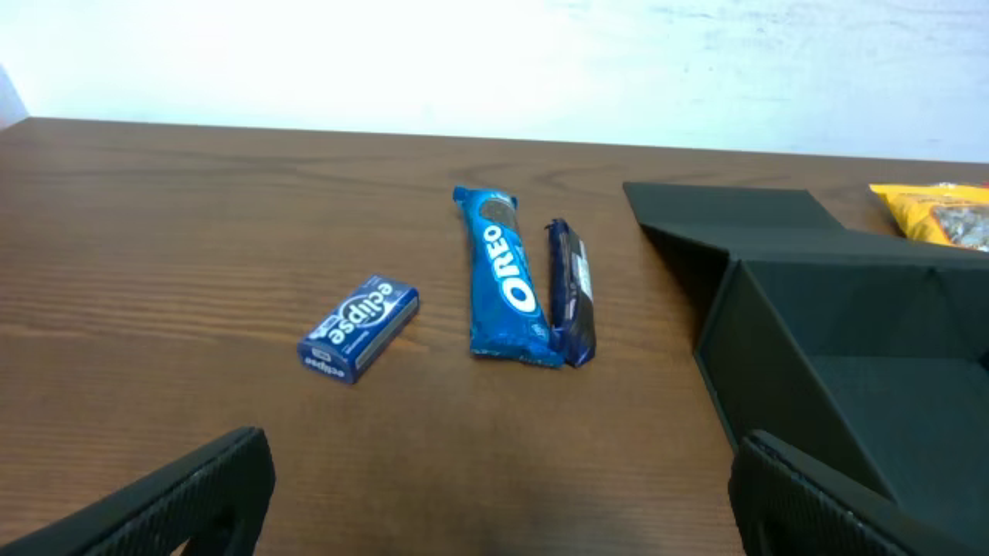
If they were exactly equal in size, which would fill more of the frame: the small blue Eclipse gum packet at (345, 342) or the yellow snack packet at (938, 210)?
the small blue Eclipse gum packet
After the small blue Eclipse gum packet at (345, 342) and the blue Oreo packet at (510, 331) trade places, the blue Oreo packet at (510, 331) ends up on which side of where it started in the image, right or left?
left
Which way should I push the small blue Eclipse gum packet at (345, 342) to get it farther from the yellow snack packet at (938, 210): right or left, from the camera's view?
left
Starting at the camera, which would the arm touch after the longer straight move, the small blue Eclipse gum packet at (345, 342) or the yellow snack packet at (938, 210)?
the yellow snack packet
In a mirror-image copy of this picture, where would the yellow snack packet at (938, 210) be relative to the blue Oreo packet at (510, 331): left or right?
left
